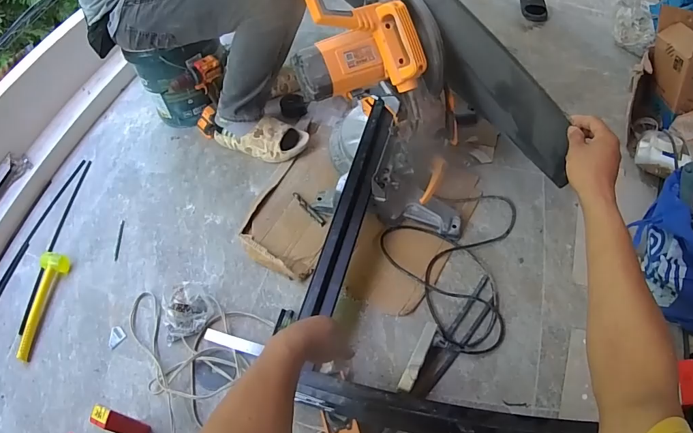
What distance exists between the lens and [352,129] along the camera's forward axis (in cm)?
100.8

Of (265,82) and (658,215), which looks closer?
(658,215)

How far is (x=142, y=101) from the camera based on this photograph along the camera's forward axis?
4.299 feet

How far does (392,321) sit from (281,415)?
430 millimetres

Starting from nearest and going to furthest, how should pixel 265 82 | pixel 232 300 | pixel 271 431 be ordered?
pixel 271 431, pixel 232 300, pixel 265 82

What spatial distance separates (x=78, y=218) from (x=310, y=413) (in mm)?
820

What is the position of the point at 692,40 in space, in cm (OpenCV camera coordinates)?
(96.3, -45.9, 78.1)

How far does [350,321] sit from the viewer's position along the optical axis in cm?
81.1

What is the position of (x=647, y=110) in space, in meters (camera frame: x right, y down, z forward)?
(0.930, -0.304, 1.011)

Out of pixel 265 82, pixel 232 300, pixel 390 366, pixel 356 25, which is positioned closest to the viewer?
pixel 356 25

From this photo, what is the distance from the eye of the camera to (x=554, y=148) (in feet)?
1.883

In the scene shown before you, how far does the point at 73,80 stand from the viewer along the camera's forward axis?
1.285m

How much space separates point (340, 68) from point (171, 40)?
1.597ft

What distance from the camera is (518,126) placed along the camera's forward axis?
0.685 meters

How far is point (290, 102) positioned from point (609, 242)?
97.7 centimetres

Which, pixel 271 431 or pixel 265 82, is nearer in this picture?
pixel 271 431

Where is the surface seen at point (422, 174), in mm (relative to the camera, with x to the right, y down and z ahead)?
(160, -88, 877)

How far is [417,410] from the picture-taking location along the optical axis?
24.80 inches

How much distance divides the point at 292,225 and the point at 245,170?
0.232 metres

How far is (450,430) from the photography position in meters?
0.604

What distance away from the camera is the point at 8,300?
0.845m

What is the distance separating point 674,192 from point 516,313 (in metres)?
0.449

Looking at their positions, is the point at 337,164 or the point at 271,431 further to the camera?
the point at 337,164
